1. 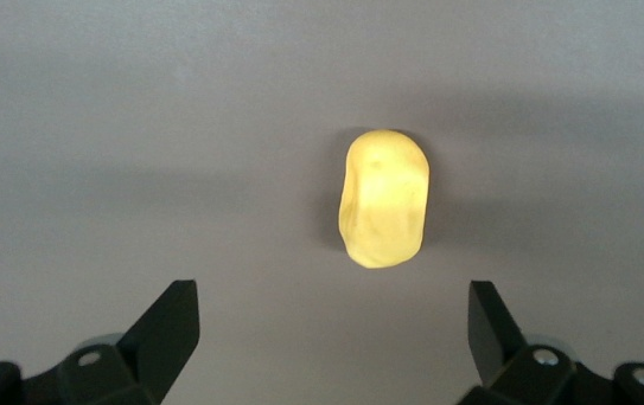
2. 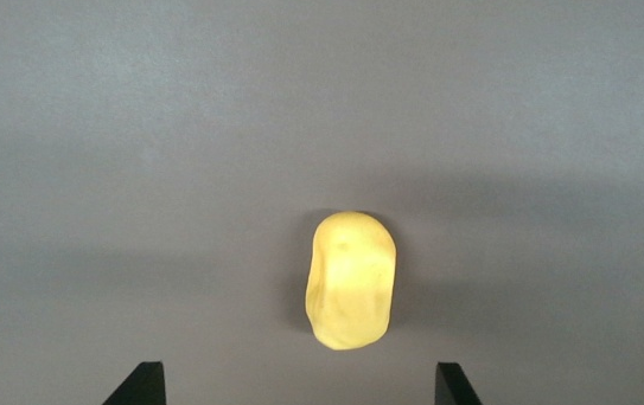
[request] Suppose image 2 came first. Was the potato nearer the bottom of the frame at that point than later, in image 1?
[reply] Yes.
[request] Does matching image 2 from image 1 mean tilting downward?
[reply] No.
